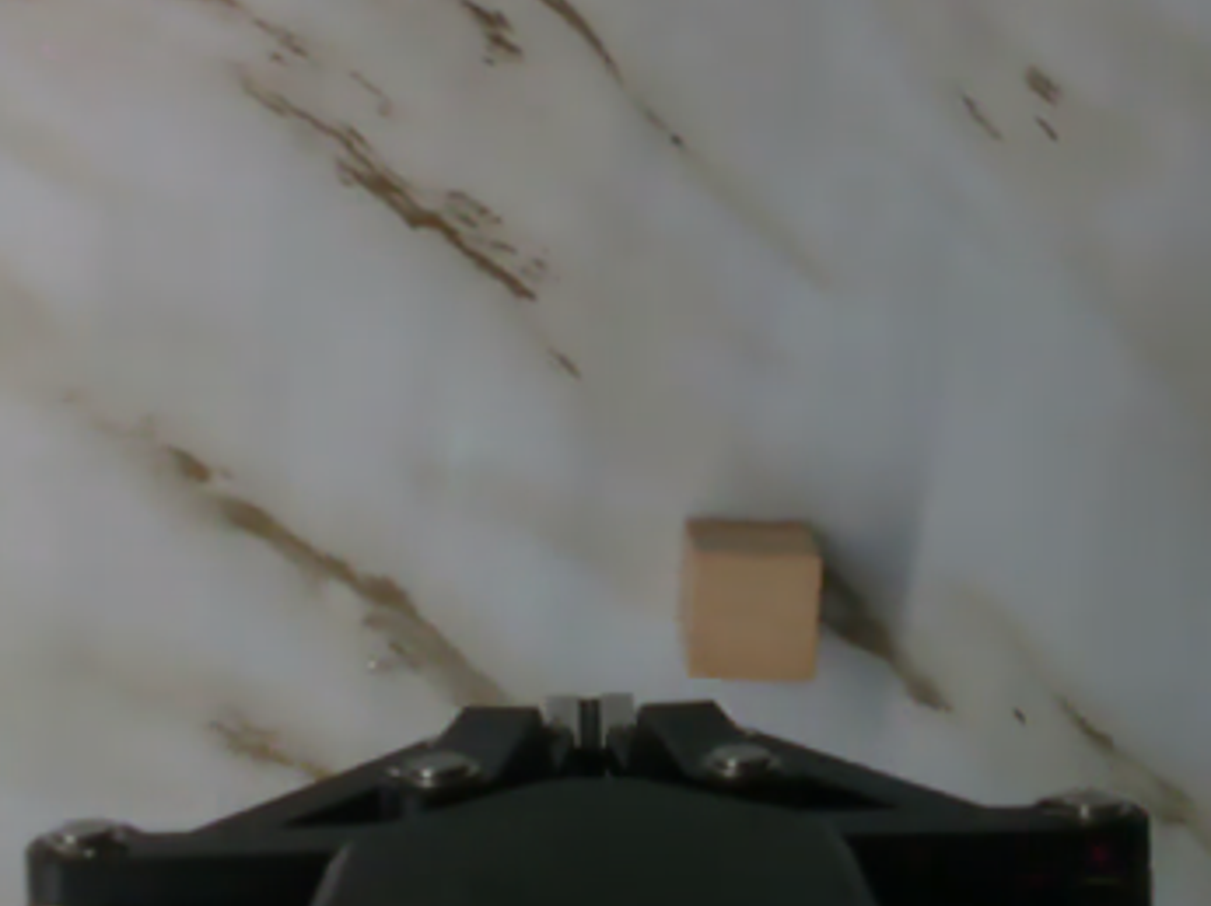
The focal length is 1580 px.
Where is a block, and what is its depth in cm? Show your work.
Location: (754, 564)
Opposite edges: (750, 522), (750, 680)
Span in pixels = 680 - 522 = 158 px
Actual span ≈ 3.7 cm
Depth = focal length × actual span / span in pixels = 1580 × 3.7 / 158 = 37.0 cm
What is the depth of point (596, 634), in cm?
39.4
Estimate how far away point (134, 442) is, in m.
0.387
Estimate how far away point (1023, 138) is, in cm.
38.6
